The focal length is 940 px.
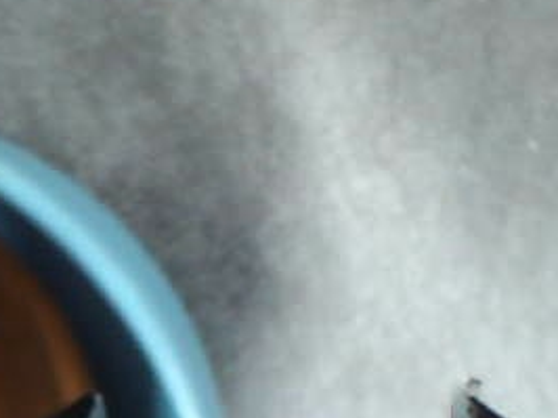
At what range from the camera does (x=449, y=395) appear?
0.174 metres

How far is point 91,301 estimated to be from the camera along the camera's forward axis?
0.515ft

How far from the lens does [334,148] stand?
0.169 meters

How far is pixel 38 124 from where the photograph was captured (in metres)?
0.175

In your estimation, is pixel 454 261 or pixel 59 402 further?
pixel 454 261

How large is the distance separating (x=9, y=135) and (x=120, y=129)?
0.021 metres

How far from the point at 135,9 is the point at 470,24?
0.059 metres

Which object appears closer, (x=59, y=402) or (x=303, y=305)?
(x=59, y=402)

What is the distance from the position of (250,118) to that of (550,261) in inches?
2.33

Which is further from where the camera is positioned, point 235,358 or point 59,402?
point 235,358

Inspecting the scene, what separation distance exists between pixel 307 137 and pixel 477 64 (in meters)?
0.032

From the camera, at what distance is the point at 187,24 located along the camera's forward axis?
16.8 centimetres

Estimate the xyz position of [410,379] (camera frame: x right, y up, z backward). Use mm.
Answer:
(24, -32, -175)

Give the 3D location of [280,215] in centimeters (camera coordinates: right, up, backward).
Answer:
(0.0, -0.1, -17.2)

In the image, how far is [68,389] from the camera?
0.148 m

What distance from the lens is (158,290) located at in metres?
0.152

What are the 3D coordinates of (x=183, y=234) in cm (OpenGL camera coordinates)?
(-1.8, -0.5, -17.5)

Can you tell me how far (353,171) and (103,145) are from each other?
0.046 m

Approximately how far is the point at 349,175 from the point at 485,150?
0.080 ft

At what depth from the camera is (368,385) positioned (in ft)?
0.577

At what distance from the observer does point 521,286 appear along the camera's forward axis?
16.9cm
